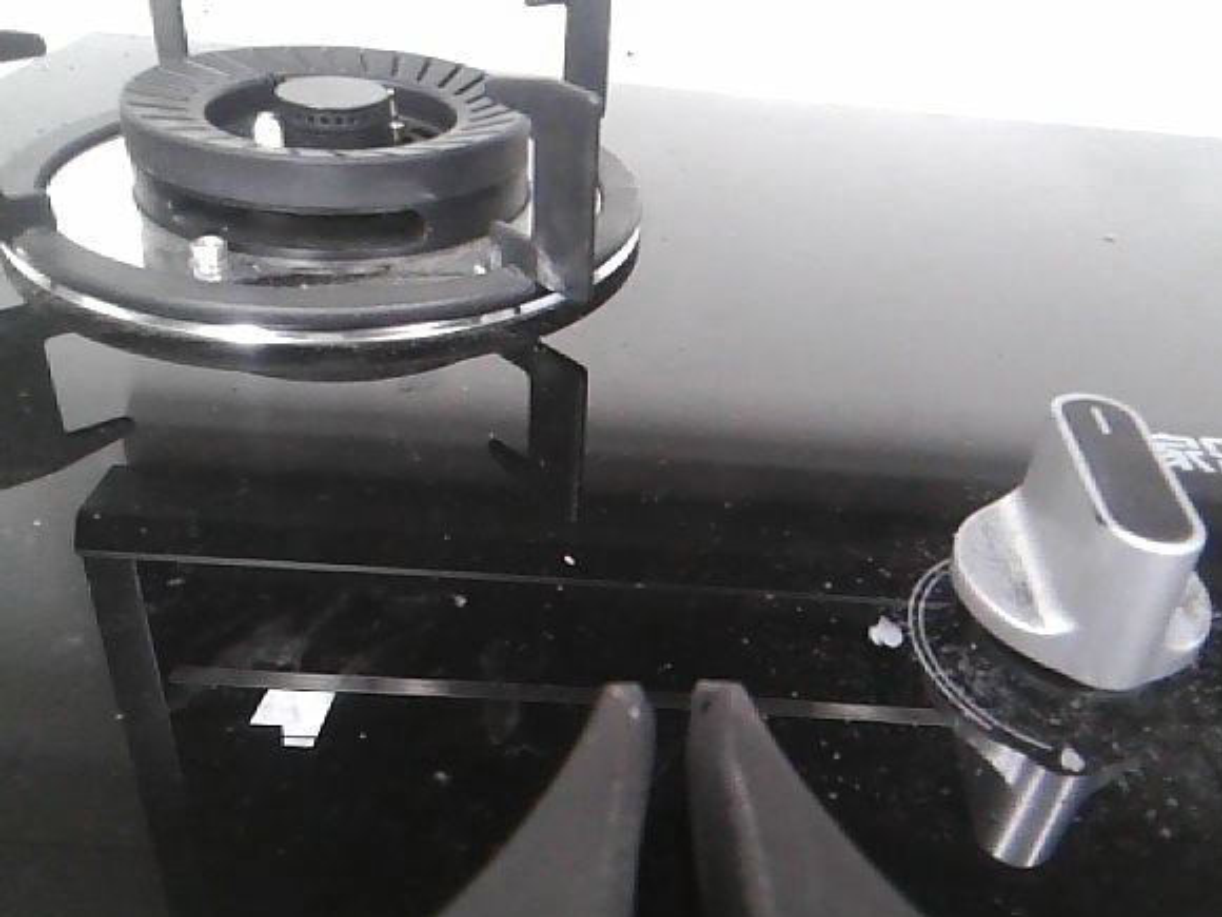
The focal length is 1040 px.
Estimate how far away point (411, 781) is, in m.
0.16
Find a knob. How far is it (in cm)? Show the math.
Location: (1075, 568)
Edges: (1029, 657), (1167, 471)
Span in pixels = √((1167 - 1029)² + (657 - 471)²) = 232 px
True span ≈ 3.9 cm
Depth = focal length × true span / span in pixels = 1040 × 3.9 / 232 = 17.5 cm
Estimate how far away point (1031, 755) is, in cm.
17.5
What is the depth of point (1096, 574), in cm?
16.8
